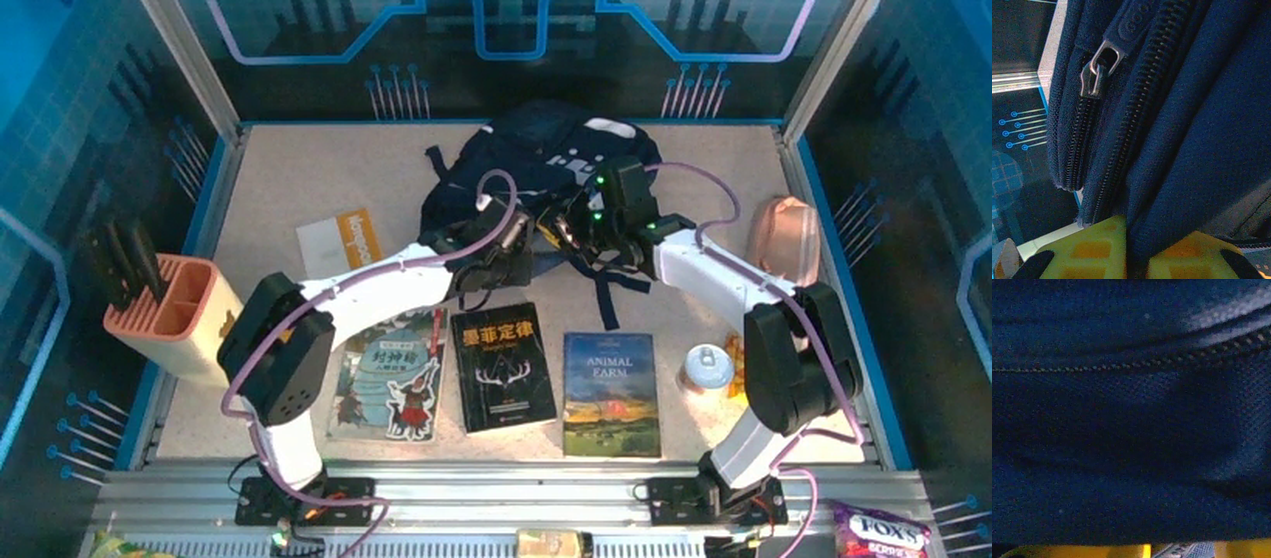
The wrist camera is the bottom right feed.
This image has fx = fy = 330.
| fingertip centering move for the backpack at (x=1161, y=412) (centimeters; use signs: + is right and down) | -0.4, -4.2 |
| camera depth of the backpack at (x=1161, y=412) (centimeters) | 6.4 |
